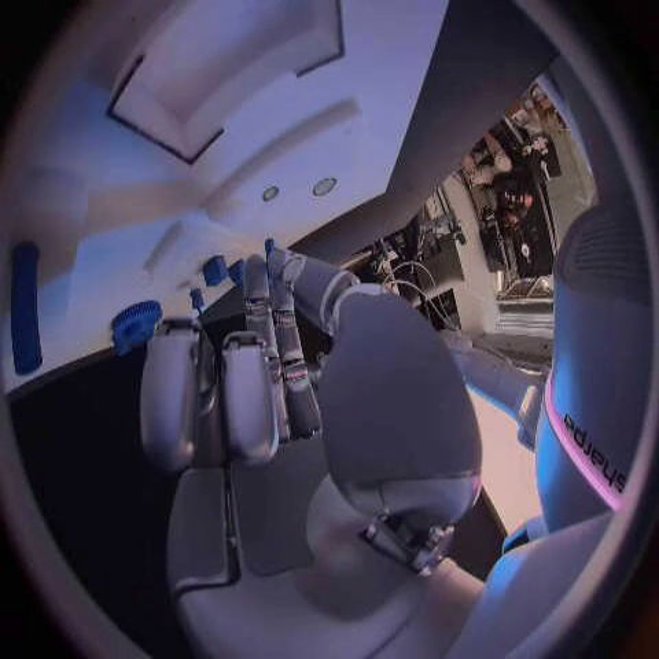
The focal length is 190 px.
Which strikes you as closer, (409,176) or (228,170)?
(228,170)

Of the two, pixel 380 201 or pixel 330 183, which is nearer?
pixel 330 183

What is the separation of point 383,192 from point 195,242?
9.32 inches

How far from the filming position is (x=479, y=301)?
2.49 metres

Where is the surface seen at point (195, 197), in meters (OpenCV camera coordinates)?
(-0.078, -0.064, 0.084)

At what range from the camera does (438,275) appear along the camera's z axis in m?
1.31

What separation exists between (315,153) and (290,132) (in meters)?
0.03

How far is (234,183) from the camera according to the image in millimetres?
93

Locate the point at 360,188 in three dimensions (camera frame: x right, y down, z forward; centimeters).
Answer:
(4.0, -12.8, 18.5)

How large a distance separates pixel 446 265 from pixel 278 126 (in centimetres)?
159.8

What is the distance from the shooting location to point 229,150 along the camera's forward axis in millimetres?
71

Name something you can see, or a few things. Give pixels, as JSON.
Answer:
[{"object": "gear", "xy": [136, 328]}, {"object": "board", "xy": [83, 206]}, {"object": "long blue cylinder", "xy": [26, 288]}]

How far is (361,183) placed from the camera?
0.17 m

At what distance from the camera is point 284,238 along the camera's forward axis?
0.706 feet

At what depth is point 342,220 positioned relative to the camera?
0.27 metres

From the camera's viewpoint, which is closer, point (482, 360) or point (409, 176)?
point (409, 176)

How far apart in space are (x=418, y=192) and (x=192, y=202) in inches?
14.07

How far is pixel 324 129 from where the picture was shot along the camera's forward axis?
8.6 cm
